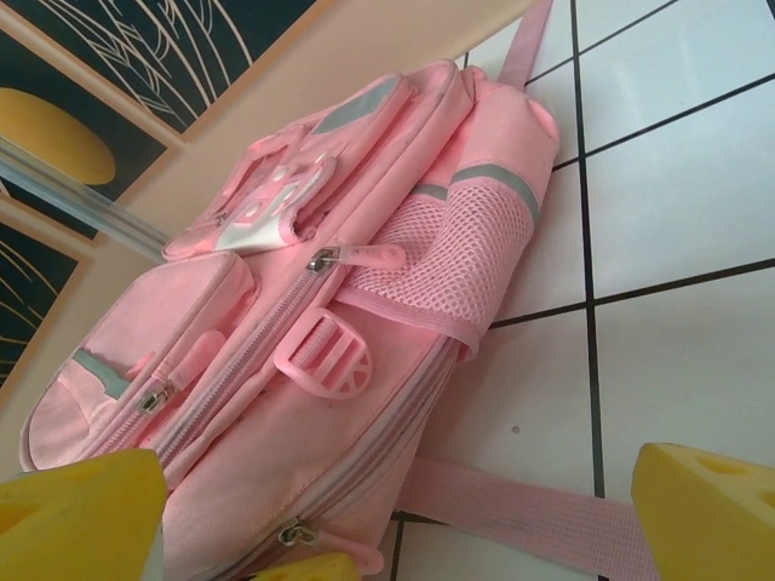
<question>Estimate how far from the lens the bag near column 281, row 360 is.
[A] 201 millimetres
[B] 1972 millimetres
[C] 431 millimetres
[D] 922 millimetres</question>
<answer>A</answer>
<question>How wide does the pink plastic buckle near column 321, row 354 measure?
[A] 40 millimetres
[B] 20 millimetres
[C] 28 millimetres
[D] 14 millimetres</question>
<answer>A</answer>
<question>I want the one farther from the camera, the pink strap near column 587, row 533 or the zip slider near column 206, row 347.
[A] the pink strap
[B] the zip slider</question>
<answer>B</answer>
